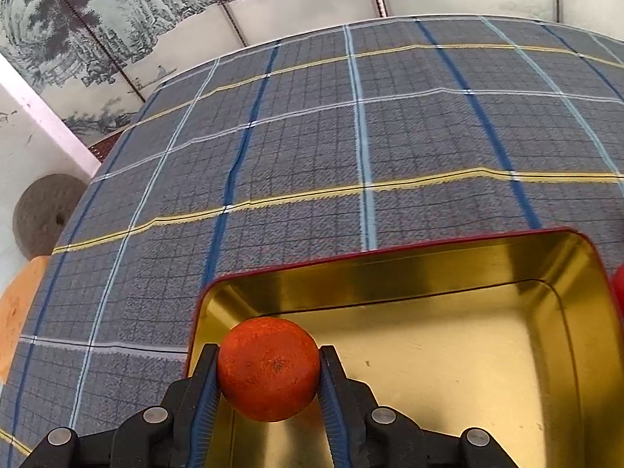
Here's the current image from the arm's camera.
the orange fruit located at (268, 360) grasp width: 33 mm
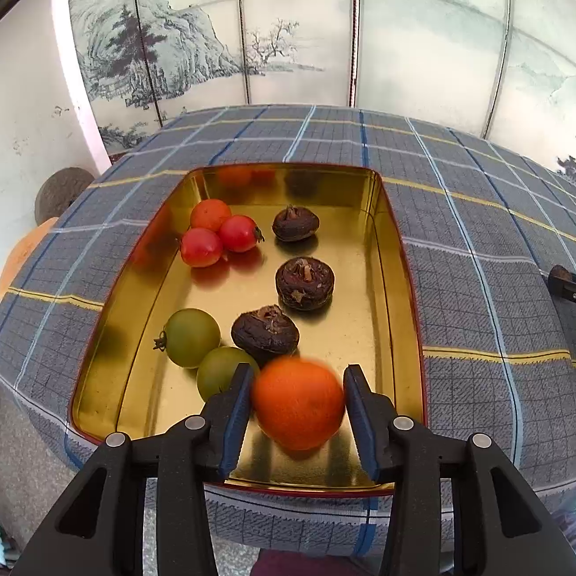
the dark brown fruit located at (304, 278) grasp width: 38 mm
